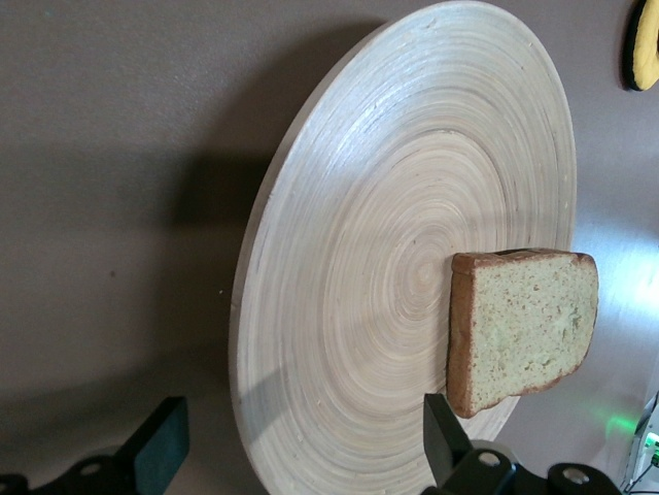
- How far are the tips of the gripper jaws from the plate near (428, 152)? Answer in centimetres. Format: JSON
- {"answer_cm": 15.0}
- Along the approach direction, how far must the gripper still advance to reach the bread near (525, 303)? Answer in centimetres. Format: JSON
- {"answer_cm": 12.6}
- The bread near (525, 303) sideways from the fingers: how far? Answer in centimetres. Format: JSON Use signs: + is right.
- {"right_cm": 15.0}
